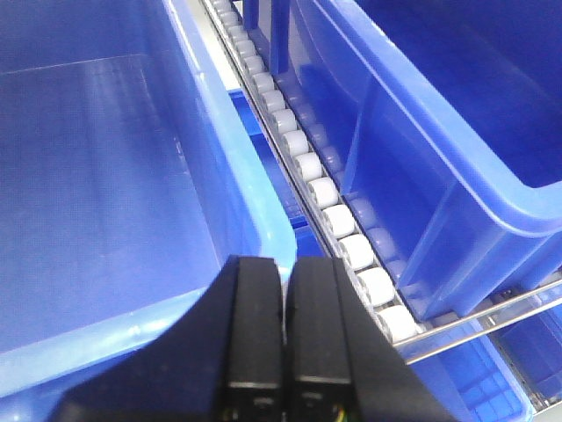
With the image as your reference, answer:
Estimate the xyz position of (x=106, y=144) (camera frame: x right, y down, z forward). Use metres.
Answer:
(-0.169, -0.049, 0.448)

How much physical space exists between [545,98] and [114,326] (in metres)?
0.55

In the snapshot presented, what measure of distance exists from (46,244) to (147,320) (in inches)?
9.45

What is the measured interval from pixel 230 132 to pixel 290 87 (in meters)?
0.28

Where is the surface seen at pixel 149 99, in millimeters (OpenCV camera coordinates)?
(-137, -105, 490)

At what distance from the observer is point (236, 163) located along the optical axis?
0.722ft

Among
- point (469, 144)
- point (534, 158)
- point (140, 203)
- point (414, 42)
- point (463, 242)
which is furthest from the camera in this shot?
point (414, 42)

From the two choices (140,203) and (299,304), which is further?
(140,203)

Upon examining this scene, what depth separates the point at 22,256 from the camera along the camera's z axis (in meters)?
0.36

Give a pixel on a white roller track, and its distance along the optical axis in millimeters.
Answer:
(308, 167), 460 millimeters

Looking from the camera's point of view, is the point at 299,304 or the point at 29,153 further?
the point at 29,153

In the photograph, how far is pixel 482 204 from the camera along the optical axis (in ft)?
0.71

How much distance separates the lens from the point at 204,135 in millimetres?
291

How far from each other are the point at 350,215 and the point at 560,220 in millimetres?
227

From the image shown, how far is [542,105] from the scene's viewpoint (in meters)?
0.52

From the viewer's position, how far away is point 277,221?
0.20m

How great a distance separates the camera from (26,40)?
0.49m

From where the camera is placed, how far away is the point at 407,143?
28.4 cm
